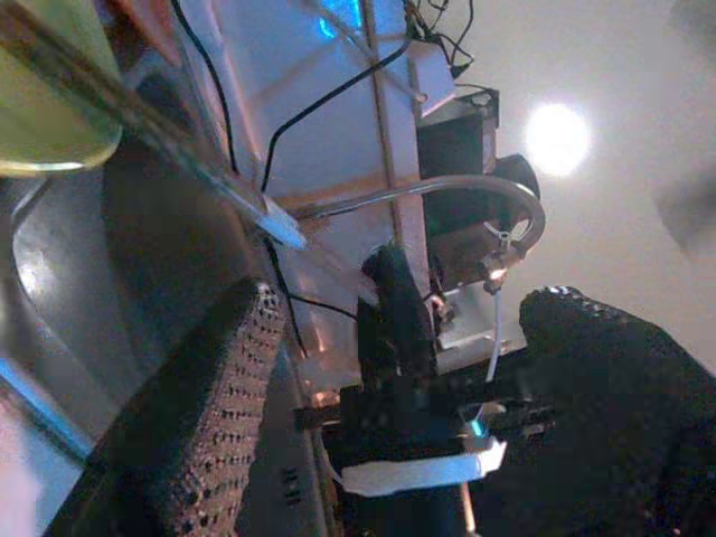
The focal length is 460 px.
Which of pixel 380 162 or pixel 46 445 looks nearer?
pixel 46 445

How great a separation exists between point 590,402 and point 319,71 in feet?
1.65

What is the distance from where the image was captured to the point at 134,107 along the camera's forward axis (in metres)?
0.14

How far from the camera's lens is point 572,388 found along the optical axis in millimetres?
84

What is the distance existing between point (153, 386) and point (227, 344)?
0.01m

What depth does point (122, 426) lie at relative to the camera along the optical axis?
0.204 ft

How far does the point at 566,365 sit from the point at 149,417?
7.3cm

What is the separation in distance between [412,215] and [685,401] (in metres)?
0.59

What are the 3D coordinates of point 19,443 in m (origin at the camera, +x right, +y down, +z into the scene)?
(-0.072, 0.036, 0.095)

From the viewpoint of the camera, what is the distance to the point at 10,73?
113 millimetres

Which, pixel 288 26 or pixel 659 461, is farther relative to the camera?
pixel 288 26

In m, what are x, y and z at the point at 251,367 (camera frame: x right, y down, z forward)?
(-0.020, 0.018, 0.086)

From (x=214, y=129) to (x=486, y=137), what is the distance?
1.319 feet

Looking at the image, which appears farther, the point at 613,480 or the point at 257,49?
the point at 257,49

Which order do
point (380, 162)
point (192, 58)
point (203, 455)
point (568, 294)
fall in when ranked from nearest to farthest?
point (203, 455) < point (568, 294) < point (192, 58) < point (380, 162)

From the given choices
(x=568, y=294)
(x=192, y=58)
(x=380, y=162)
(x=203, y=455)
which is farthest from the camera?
(x=380, y=162)

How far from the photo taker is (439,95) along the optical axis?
530mm

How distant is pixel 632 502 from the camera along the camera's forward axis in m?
0.07

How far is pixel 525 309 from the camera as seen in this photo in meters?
0.10

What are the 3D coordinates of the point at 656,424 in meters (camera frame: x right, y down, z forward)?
(0.043, 0.022, 0.064)

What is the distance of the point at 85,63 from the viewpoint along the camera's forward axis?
0.437 feet

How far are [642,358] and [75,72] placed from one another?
0.16 meters

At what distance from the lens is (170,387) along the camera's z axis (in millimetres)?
67
